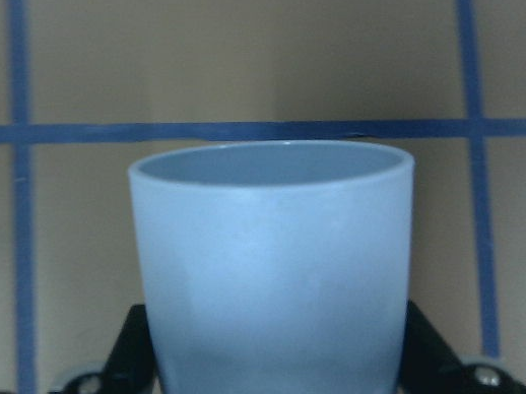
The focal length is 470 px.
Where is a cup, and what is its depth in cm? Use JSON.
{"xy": [271, 262], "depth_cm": 11.2}
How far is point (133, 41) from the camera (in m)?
0.246
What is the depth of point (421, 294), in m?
0.249
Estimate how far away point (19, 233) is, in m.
0.235
